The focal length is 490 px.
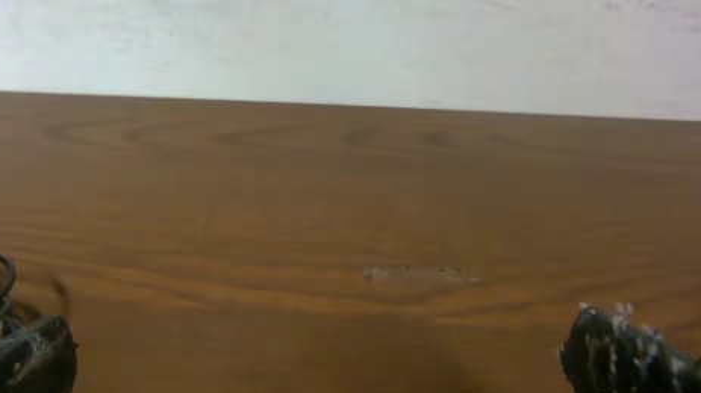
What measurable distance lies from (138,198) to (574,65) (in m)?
0.506

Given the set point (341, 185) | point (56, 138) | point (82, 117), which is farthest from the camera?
point (82, 117)

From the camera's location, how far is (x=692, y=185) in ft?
1.623

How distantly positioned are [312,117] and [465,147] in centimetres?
17.7

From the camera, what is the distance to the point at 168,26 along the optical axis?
553mm

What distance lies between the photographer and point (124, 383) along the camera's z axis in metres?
0.268

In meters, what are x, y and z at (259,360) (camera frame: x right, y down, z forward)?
(-0.054, 0.097, 0.289)

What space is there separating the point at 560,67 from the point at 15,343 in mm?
624

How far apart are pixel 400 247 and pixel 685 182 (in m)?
0.309

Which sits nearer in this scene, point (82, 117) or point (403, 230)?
point (403, 230)

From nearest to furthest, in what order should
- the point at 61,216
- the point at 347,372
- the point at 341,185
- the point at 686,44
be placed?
the point at 347,372
the point at 61,216
the point at 341,185
the point at 686,44

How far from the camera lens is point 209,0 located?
0.539 meters

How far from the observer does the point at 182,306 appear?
0.320m

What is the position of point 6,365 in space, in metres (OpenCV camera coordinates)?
(-0.053, 0.026, 0.072)

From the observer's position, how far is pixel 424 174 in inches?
18.98

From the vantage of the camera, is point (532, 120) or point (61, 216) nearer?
point (61, 216)

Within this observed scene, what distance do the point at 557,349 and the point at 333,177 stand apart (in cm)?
23.8

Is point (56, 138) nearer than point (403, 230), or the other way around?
point (403, 230)

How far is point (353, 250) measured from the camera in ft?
1.247

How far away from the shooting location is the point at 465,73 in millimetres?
595

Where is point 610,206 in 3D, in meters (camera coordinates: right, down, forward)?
(0.229, 0.008, 0.452)

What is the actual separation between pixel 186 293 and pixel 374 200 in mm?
183

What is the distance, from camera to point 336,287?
34.4cm
